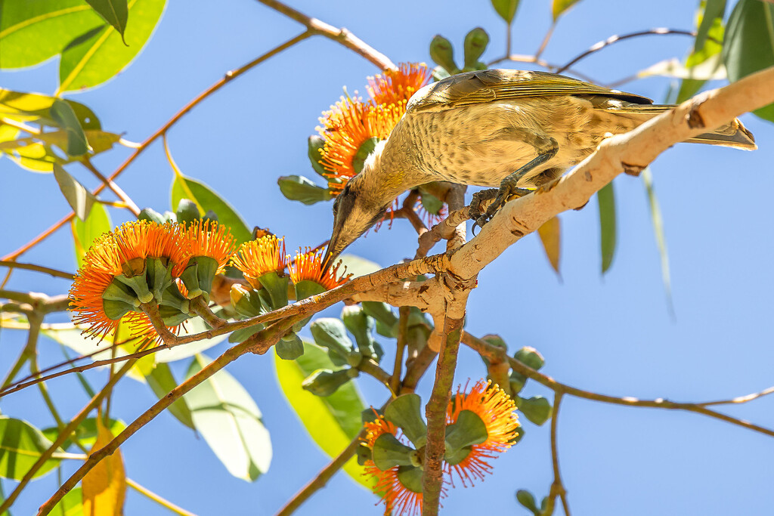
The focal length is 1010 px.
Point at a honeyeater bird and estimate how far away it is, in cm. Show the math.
Location: (493, 140)
Endpoints: (335, 199), (735, 119)
Apparent size = sqrt((735 - 335)^2 + (199 - 119)^2) = 408 px
Physical size: about 20.3 cm
Depth = focal length * physical size / apparent size = 1010 * 20.3 / 408 = 50.3 cm
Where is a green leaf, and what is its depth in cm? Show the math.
Location: (323, 412)
Endpoints: (276, 354), (369, 486)
Apparent size = sqrt((369 - 276)^2 + (486 - 354)^2) = 161 px
Physical size: about 10.3 cm
Depth = focal length * physical size / apparent size = 1010 * 10.3 / 161 = 64.6 cm
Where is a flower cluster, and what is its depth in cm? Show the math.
Location: (366, 124)
Endpoints: (328, 189), (412, 63)
Apparent size = sqrt((412 - 328)^2 + (189 - 63)^2) = 151 px
Physical size: about 8.2 cm
Depth = focal length * physical size / apparent size = 1010 * 8.2 / 151 = 54.8 cm
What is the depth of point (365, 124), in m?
0.549
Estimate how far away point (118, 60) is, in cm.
60.7
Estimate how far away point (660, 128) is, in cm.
32.7
